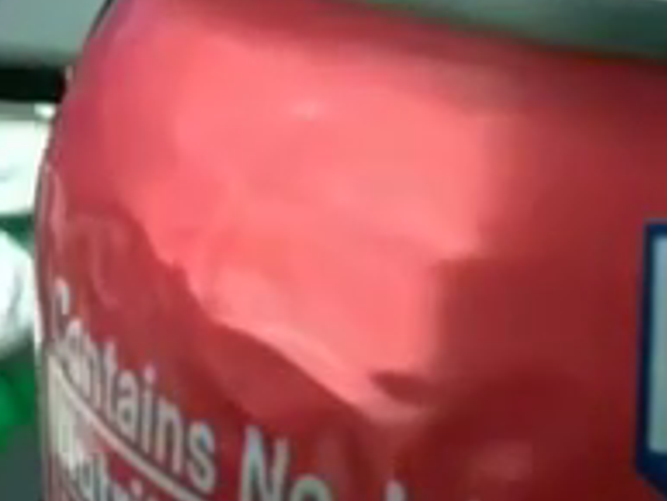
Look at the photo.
Q1. How far away does the point at (381, 233) sit from the point where this was shot?
a: 5 cm b: 2 cm
A1. a

Q2. How far is the red can at (644, 350) from me, looking through this camera?
a: 5 cm b: 2 cm
A2. a

Q3. Report the point-to-point distance between the point at (381, 233) and the point at (599, 122).
A3. 1 cm.

Q4. Distance of the point at (399, 485) from the lens?
a: 3 cm b: 5 cm c: 7 cm
A4. b

Q5. what is distance of the point at (485, 195) to the camera
a: 14 cm b: 5 cm c: 8 cm
A5. b

Q6. Give the depth of the point at (599, 122) relative to the camera.
a: 1 cm b: 9 cm c: 4 cm d: 2 cm
A6. c

Q7. The point at (205, 274) — depth?
a: 9 cm b: 16 cm c: 5 cm
A7. c

